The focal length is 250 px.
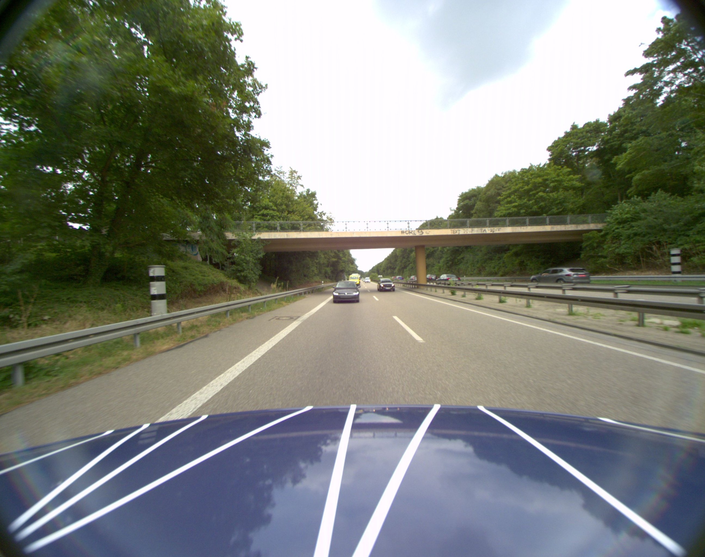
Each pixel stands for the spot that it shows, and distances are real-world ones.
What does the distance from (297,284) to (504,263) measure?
33.8 metres

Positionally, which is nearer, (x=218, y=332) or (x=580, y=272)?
(x=218, y=332)

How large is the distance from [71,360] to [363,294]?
1670 cm

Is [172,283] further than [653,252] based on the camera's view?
No

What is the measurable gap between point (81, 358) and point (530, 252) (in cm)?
4285

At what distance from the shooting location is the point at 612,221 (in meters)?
23.7

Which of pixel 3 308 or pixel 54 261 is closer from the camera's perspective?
pixel 3 308

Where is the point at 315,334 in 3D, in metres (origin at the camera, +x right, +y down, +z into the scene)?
(-1.18, 1.62, 7.60)

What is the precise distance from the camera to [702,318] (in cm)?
479

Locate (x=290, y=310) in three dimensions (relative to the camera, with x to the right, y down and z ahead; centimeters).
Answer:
(-341, 159, 1336)

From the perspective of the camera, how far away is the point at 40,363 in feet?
12.7

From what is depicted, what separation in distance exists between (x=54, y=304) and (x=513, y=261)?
4655 centimetres

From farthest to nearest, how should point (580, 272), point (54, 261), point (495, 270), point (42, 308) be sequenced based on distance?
point (495, 270) → point (580, 272) → point (54, 261) → point (42, 308)

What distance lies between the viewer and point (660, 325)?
5.99 m

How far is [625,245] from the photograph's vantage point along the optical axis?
21.8 meters

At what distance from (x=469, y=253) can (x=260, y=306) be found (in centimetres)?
4828

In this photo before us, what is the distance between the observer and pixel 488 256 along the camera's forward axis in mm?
45658

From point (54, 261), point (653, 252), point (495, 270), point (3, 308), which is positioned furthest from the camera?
point (495, 270)

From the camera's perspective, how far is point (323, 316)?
11257 mm

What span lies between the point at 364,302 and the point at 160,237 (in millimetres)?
10514

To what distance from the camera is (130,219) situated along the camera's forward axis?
9.73 meters

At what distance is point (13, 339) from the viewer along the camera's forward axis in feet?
20.5

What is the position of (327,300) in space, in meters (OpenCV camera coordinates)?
(-1.99, 1.48, 18.85)
